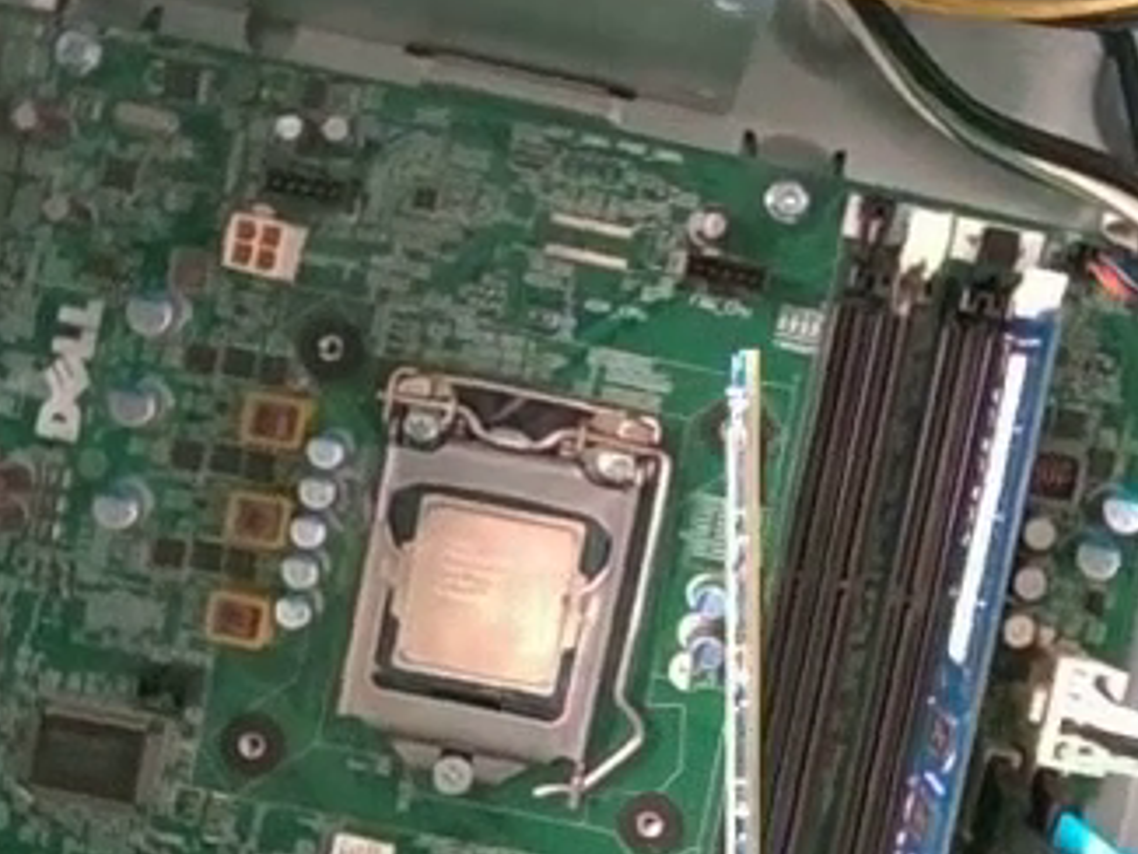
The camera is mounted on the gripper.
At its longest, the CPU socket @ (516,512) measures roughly 0.071 metres.
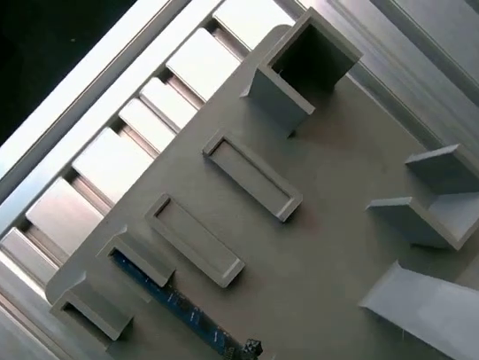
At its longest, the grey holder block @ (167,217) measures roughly 0.058 metres.
